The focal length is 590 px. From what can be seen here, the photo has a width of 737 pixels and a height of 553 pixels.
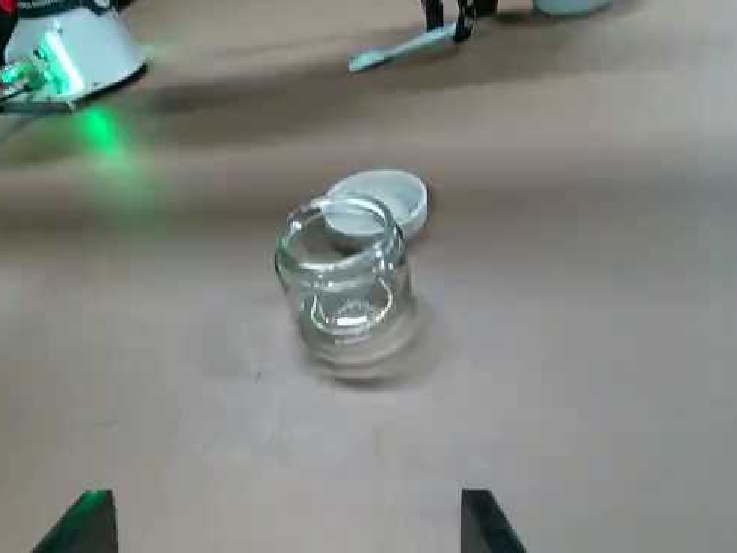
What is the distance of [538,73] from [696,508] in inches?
19.06

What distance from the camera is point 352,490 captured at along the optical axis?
301 mm

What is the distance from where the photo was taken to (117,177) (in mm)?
621

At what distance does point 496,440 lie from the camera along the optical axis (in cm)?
31.2

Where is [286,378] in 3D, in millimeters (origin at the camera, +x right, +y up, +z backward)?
(-53, -65, -367)

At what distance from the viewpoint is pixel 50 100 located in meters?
0.792

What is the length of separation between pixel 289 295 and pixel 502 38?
1.652 ft

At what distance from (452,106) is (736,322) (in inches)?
13.95

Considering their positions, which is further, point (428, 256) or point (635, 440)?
point (428, 256)

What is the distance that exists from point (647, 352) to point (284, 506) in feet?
0.718

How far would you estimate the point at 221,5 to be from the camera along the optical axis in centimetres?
108.0

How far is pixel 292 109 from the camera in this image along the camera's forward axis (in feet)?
2.211

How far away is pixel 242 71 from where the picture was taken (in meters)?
0.798

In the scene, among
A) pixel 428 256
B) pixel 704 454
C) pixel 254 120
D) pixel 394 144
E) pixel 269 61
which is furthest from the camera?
pixel 269 61

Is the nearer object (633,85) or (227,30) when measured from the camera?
(633,85)

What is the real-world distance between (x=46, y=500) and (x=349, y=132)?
17.02 inches

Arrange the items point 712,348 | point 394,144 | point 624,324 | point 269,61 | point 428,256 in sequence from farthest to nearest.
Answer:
point 269,61 > point 394,144 > point 428,256 > point 624,324 > point 712,348

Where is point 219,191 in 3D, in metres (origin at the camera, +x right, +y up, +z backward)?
(-0.145, 0.083, -0.560)

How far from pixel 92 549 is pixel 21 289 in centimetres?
44.6

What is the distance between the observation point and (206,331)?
411 mm

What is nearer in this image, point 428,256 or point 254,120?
point 428,256

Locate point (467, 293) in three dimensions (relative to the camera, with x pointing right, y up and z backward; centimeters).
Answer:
(6.6, -1.2, -40.0)

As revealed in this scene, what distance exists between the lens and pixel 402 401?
1.117ft
